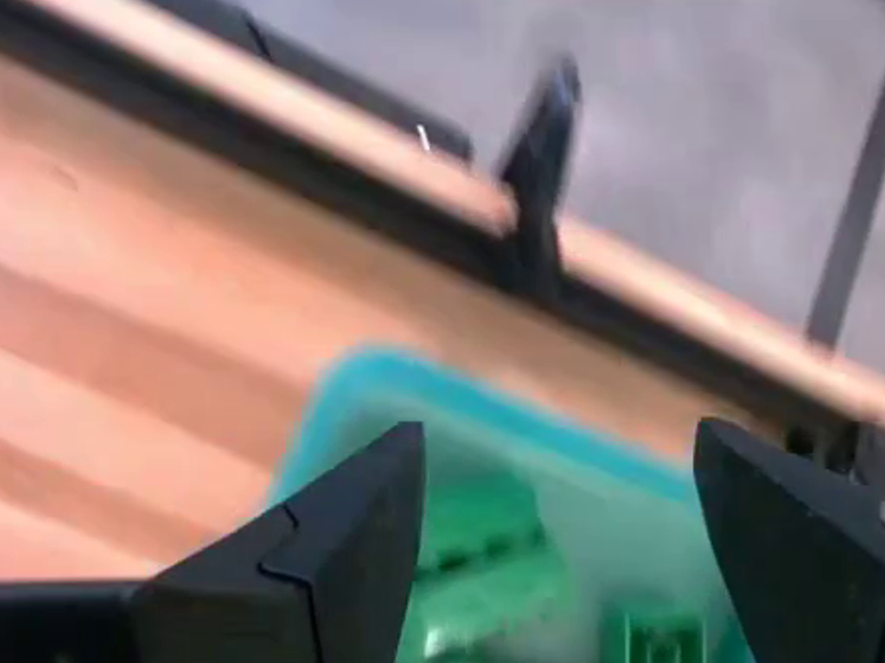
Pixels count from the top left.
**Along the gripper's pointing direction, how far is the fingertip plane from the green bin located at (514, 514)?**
approximately 80 mm

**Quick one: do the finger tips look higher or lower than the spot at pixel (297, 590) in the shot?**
higher

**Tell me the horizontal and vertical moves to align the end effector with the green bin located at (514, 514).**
left by 8 mm / down by 72 mm

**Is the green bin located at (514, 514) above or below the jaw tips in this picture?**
below

